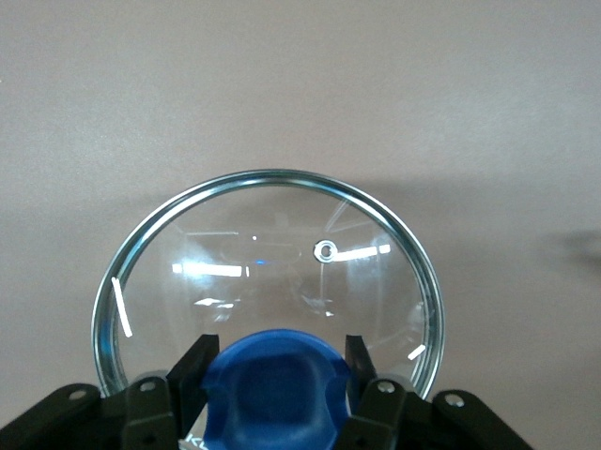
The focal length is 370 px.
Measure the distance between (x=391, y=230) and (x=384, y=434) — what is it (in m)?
0.118

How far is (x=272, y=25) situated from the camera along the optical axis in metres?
0.261

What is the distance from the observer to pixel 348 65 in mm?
270

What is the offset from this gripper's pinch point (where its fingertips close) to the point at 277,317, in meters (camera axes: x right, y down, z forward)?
(-0.009, 0.005, 0.111)

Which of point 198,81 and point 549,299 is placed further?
point 549,299

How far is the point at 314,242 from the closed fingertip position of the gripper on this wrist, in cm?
12.0

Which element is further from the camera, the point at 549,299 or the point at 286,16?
the point at 549,299

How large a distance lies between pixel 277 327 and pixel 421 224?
0.140m

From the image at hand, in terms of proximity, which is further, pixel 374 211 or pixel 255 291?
pixel 255 291

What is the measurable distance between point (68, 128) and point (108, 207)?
6.1cm

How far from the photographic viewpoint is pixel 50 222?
0.265 metres

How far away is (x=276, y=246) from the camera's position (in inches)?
10.58

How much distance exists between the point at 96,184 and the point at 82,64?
0.084 m

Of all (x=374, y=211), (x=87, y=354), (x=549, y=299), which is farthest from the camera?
(x=549, y=299)

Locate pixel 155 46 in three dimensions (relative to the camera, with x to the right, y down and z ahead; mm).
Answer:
(-105, -129, 255)

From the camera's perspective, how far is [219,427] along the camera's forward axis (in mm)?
133

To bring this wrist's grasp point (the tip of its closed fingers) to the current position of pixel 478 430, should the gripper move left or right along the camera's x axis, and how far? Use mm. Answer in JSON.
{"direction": "right", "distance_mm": 56}

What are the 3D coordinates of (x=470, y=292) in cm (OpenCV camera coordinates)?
(14.1, 5.3, 30.6)

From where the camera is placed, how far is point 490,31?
27.6 centimetres

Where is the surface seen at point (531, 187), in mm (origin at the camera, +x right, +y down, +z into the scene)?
(188, -34, 298)

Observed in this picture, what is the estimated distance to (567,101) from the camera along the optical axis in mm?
290

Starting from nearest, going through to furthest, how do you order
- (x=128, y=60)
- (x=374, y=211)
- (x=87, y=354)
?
(x=374, y=211) → (x=128, y=60) → (x=87, y=354)

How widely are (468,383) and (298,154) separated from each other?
0.814 feet

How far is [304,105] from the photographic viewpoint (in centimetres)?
27.1

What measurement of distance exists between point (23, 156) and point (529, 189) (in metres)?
0.389

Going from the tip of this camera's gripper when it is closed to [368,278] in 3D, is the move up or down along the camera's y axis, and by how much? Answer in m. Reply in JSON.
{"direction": "up", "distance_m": 0.025}

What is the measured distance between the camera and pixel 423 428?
0.339ft
